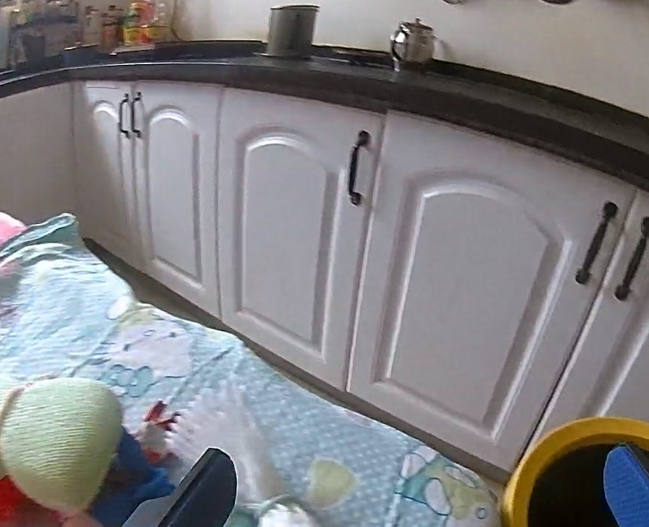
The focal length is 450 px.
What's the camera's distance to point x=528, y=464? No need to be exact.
32 cm.
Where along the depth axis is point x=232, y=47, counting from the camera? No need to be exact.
124 cm.
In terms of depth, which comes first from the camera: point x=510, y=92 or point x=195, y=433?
Point x=195, y=433.
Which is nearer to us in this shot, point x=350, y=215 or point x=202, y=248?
Point x=350, y=215.
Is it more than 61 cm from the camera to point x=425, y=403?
Yes.
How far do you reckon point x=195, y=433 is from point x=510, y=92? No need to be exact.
95 cm.
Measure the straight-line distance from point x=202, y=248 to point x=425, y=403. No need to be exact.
66 cm.
